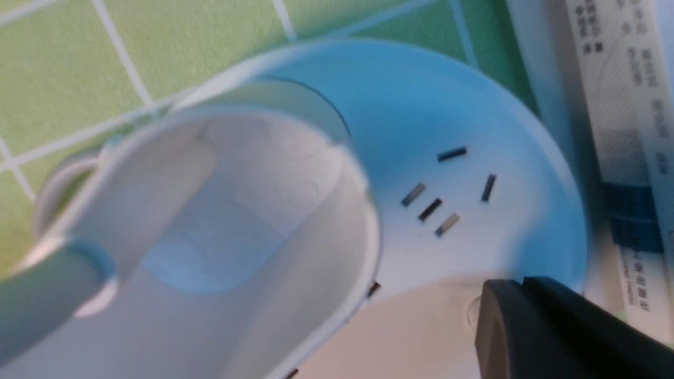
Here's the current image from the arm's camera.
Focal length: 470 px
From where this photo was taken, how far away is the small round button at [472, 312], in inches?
5.0 in
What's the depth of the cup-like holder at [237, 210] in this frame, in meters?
0.119 m
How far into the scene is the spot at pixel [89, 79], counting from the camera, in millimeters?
132 mm
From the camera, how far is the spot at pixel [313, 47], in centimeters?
11.1 cm
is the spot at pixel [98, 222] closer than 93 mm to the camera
yes
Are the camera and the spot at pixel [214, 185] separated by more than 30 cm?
no
